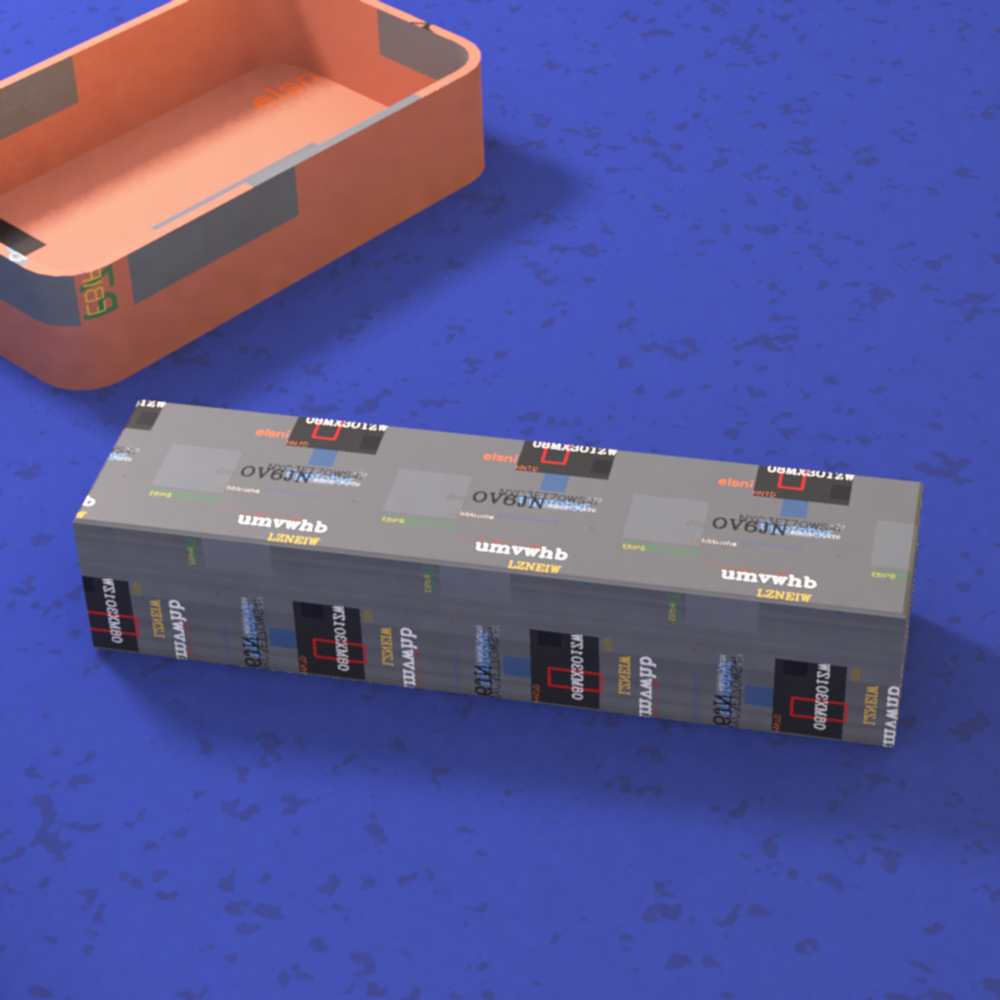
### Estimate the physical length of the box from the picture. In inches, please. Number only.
6.9

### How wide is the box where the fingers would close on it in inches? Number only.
2.2

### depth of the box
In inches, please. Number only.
20.5

